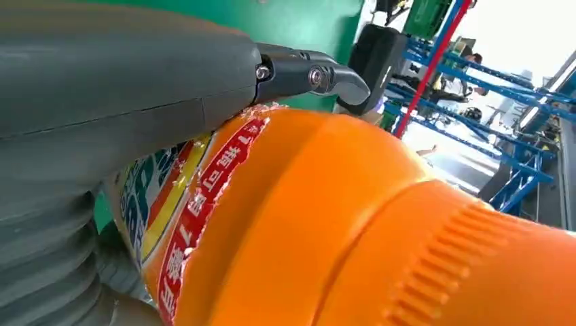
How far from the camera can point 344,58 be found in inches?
32.89
